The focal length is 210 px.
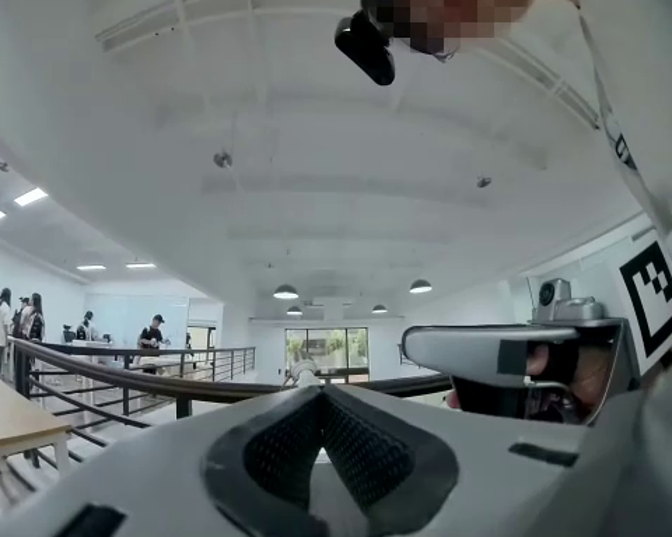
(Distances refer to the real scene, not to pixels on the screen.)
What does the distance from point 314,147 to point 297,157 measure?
302 mm

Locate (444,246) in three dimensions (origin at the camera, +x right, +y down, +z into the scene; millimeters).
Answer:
(2876, -596, 5353)

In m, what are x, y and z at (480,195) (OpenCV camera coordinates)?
(2.832, -1.456, 3.673)

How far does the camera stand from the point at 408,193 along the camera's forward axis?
12.345ft

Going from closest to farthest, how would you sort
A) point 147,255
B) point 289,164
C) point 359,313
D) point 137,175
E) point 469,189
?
1. point 137,175
2. point 147,255
3. point 289,164
4. point 469,189
5. point 359,313

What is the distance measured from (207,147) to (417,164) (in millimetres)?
3111

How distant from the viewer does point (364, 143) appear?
9.117 feet

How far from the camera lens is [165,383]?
0.64 metres

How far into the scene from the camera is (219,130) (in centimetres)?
221.7

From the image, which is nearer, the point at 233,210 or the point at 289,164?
the point at 289,164

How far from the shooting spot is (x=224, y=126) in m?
2.19

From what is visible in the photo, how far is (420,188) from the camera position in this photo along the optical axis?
3.63m

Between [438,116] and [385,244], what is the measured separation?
314.8 centimetres

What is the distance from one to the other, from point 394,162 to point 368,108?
3.385 feet

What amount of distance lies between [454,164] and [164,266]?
4.80 m

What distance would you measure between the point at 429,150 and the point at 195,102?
3140 mm

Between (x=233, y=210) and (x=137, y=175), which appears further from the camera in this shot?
(x=233, y=210)

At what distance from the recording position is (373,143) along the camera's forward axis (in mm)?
2782

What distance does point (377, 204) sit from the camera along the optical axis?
4001 mm

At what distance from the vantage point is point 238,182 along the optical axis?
3090 millimetres

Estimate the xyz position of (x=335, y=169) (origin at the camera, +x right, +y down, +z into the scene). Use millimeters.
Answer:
(5, -1572, 3224)

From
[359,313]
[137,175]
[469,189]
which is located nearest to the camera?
[137,175]

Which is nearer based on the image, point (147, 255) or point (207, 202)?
point (147, 255)
